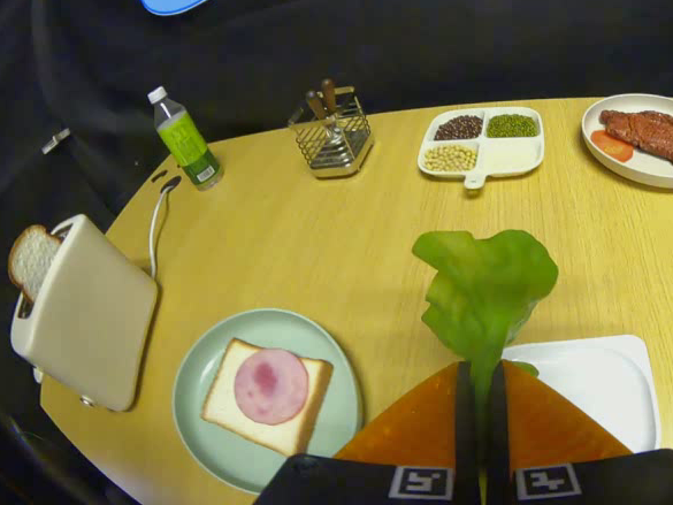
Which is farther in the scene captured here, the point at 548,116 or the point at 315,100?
the point at 548,116

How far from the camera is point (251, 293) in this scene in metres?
0.437

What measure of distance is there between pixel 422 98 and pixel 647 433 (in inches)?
26.10

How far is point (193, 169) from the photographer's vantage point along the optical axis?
2.111 feet

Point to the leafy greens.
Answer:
(484, 284)

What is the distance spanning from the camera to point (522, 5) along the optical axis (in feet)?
1.365

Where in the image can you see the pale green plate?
(189, 418)

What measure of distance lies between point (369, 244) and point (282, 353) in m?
0.171

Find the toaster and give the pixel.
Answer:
(91, 321)

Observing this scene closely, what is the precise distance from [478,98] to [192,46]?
2.021 feet

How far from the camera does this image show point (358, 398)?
274mm

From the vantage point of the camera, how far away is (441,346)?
11.73 inches

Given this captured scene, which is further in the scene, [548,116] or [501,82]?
[501,82]

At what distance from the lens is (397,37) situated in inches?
21.11

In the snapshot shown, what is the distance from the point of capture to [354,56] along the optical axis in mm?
591

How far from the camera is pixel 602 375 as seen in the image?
0.673 ft

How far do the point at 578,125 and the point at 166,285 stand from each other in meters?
0.656

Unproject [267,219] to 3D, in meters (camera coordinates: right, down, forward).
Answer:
(-0.101, -0.051, 0.533)

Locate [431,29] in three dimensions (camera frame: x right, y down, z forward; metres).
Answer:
(0.122, -0.418, 0.505)

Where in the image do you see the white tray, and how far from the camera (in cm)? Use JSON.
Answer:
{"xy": [602, 380], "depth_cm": 20.4}

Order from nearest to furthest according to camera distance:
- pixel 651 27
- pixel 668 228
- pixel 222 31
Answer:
pixel 668 228 < pixel 651 27 < pixel 222 31
